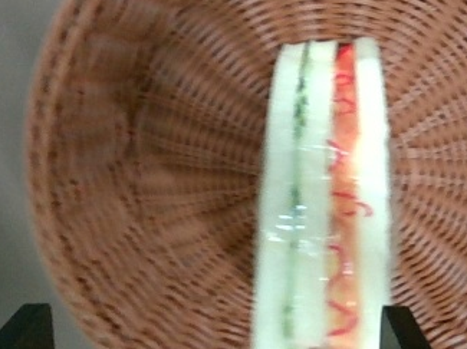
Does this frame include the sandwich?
Yep
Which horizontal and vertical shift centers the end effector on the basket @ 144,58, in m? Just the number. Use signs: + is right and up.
[-0.047, 0.070]
